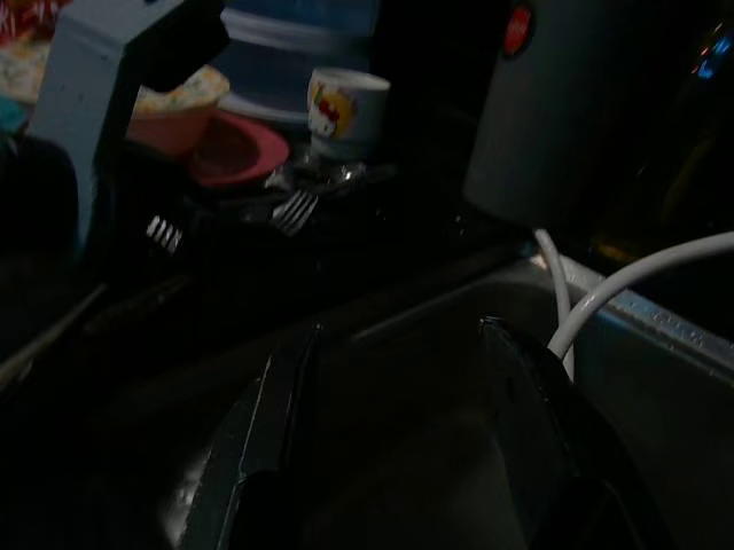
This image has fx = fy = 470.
sensor-to-pixel (708, 397) distance: 13.6 inches
Euclidean pixel (533, 196)–pixel (576, 273): 3.1 inches
pixel (533, 196) vs pixel (719, 369) closest: pixel (719, 369)
